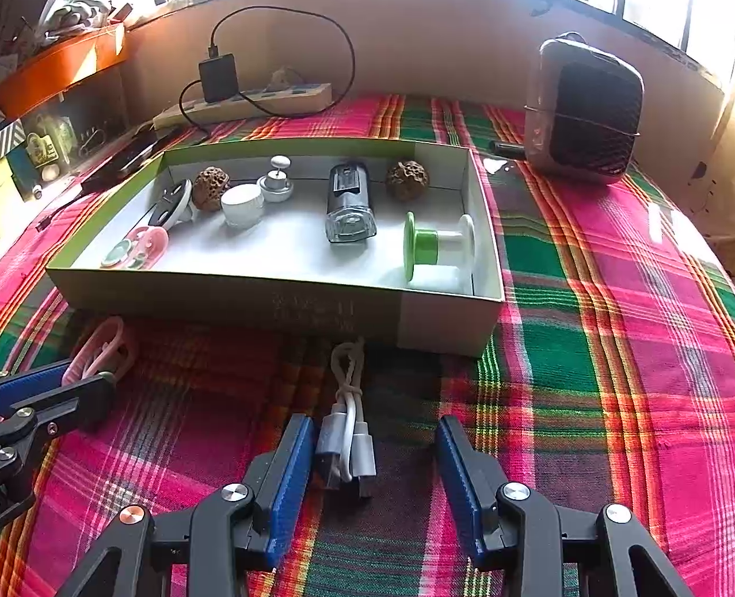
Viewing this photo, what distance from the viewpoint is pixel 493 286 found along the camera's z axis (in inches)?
5.29

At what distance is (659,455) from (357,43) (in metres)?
0.562

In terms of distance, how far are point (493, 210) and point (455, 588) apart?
220 millimetres

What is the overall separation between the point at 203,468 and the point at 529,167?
0.338 m

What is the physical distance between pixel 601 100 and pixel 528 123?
2.90 inches

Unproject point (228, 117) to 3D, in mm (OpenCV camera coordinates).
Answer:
(-182, -244, 400)

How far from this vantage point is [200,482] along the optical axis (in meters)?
0.107

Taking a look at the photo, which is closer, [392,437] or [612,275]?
[392,437]

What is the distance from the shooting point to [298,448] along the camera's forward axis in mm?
94

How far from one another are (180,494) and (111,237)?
18.6 cm

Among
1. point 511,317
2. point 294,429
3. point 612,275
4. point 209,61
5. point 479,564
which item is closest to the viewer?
point 479,564

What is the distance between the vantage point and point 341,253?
0.628ft

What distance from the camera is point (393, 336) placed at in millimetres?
141

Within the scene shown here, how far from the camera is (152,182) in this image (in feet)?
0.770

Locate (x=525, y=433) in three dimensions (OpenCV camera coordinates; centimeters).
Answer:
(6.2, 5.1, 12.0)

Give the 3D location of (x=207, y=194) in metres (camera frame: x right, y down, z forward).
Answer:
(-0.105, -0.071, 0.212)

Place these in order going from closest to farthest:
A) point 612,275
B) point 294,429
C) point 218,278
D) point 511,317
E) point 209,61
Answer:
point 294,429 < point 218,278 < point 511,317 < point 612,275 < point 209,61

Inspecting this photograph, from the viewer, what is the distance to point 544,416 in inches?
4.91

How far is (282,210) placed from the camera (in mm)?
223

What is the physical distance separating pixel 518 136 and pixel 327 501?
0.414 meters

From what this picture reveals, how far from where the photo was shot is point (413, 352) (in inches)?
5.71

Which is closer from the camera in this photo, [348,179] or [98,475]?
[98,475]

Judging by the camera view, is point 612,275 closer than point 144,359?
No
